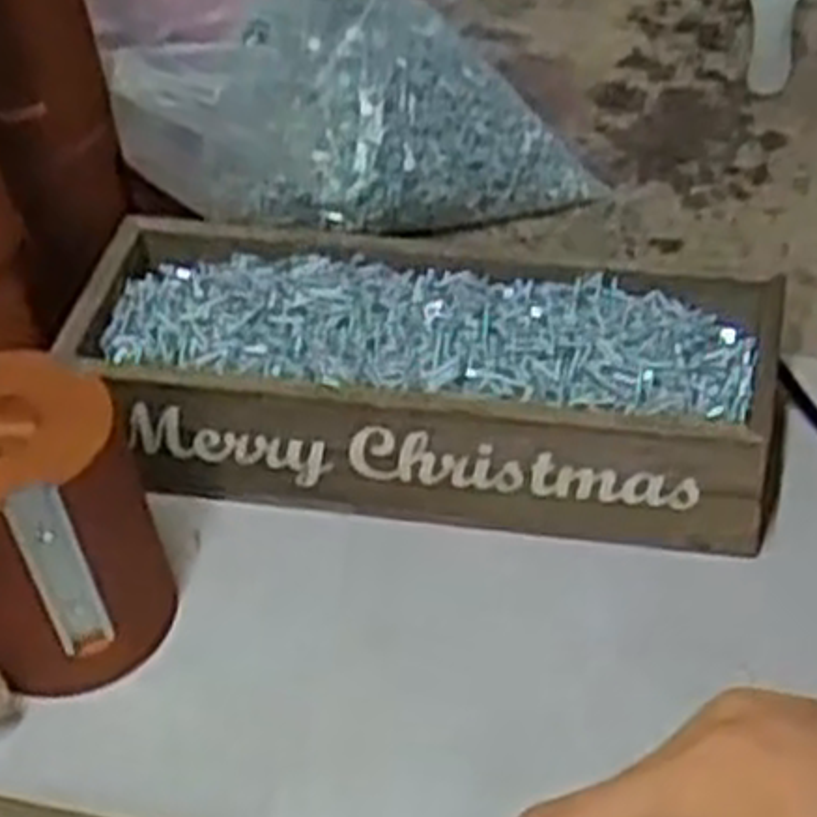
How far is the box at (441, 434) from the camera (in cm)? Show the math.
Edges: (55, 347), (777, 420)
True span ~ 29.7 cm
Span in pixels = sqrt((777 - 55)**2 + (420 - 347)**2) = 726 px
Focal length ~ 1460 px
Distance = focal length * true span / span in pixels = 1460 * 29.7 / 726 = 59.7 cm
